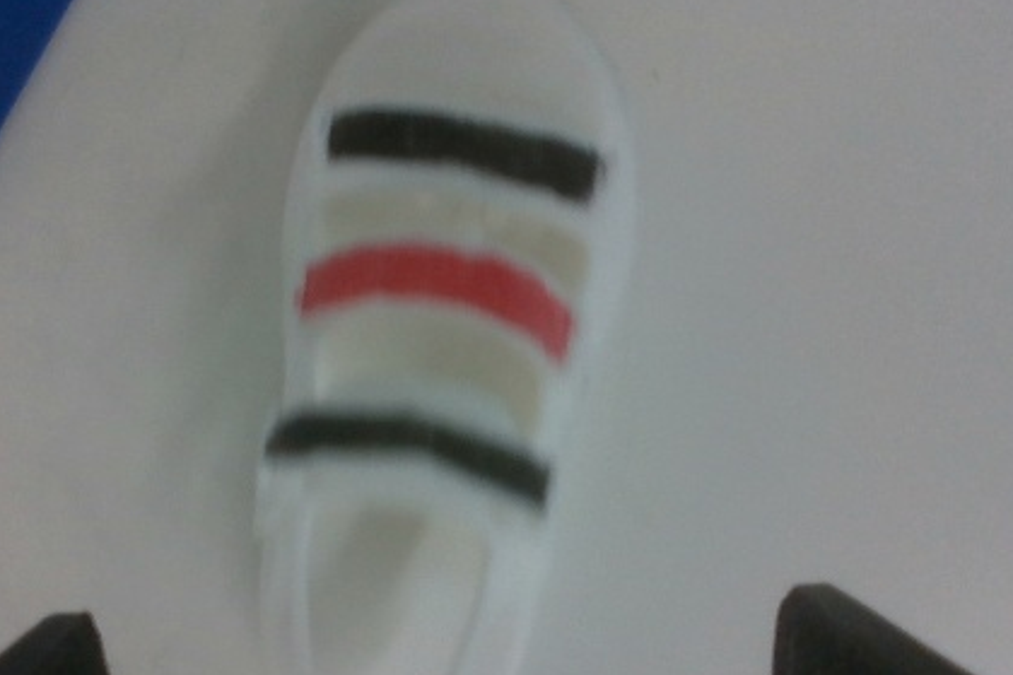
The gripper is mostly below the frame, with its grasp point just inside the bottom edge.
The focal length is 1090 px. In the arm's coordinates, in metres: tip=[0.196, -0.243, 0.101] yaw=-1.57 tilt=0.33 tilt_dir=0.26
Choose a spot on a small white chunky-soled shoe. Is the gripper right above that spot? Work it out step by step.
Small white chunky-soled shoe: at (459, 198)
Spot straight below the gripper: (480, 560)
Error right in the image ≈ 0.000 m
Error up in the image ≈ 0.057 m
Image right, in the arm's axes = (cos(yaw), sin(yaw)) = (cos(-1.57), sin(-1.57)) = (0.001, -1.000)
Image up, in the arm's axes = (-sin(yaw), cos(yaw)) = (1.000, 0.001)
Move = error right × image right + error up × image up = 0.000 × (0.001, -1.000) + 0.057 × (1.000, 0.001) = (0.057, 0.000) m
Target = tip + move = (0.196, -0.243) + (0.057, 0.000) = (0.253, -0.243) m
Distance to move = √(0.057² + 0.000²) = 0.057 m
Lined up (within 0.02 m)? 0.057 ≥ 0.02, so no
